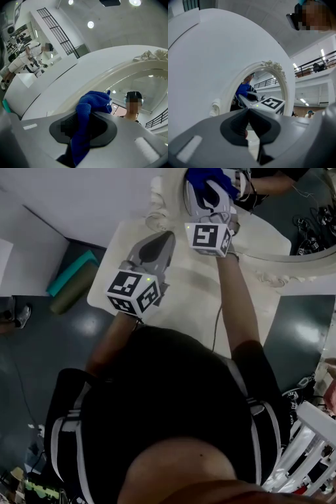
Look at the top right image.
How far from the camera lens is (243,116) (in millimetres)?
87

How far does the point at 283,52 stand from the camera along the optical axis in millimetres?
670

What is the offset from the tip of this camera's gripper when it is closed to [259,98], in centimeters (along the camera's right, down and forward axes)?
(3.5, 1.0, 9.8)

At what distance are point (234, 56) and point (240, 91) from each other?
0.226 meters

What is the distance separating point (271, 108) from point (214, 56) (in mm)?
392

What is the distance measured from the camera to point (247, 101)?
19.2cm

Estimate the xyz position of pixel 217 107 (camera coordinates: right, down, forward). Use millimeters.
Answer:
(-156, 107, 179)

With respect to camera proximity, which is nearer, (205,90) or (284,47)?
(205,90)

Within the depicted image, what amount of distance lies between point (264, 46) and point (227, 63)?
42.9cm

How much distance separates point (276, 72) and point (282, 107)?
1.119ft

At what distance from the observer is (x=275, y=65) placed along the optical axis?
36.2 centimetres

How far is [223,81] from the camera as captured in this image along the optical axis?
236 millimetres

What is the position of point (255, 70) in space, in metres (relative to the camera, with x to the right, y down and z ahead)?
(0.022, -0.084, 0.307)

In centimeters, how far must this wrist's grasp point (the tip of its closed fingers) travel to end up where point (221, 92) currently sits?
19.2

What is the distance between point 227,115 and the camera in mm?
69

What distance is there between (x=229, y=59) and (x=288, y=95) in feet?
1.817

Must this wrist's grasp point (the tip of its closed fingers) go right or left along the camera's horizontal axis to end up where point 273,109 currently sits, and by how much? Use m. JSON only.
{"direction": "right", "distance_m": 0.055}

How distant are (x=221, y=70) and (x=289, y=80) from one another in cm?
69.5

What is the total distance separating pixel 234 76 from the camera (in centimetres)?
25.8

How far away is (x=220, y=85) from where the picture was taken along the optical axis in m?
0.229

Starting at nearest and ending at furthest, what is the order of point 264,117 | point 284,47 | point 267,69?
point 264,117
point 267,69
point 284,47

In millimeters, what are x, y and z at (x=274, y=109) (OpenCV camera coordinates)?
(52, 59, 101)

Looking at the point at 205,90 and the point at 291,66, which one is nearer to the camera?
the point at 205,90

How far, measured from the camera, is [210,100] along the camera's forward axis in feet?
0.644

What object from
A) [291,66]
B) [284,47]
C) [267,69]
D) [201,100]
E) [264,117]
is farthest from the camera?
[284,47]

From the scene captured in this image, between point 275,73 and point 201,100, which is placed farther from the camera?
point 275,73

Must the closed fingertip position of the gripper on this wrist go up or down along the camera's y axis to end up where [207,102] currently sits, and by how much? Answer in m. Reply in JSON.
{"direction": "down", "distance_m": 0.045}
